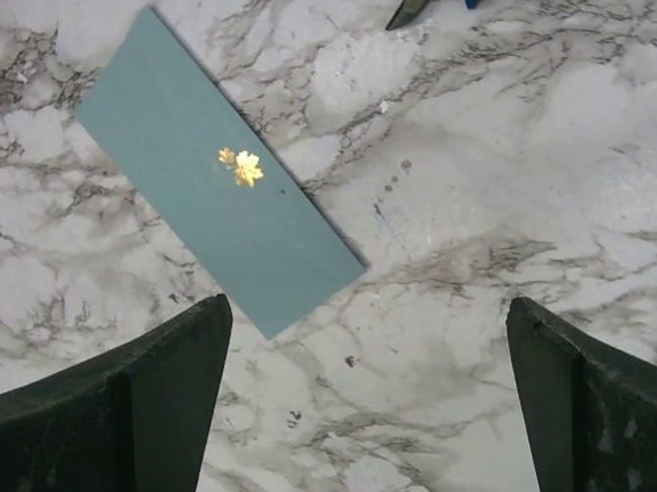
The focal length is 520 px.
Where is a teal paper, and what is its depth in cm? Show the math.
Pixel: (151, 112)
Endpoints: (112, 60), (316, 306)
Size in pixels = sqrt((316 - 112)^2 + (306 - 60)^2) = 320 px
True size ≈ 22.0 cm
Distance from the camera = focal length * true size / size in pixels = 520 * 22.0 / 320 = 35.8 cm
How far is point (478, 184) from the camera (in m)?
0.311
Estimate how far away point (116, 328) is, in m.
0.448
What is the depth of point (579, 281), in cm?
31.5
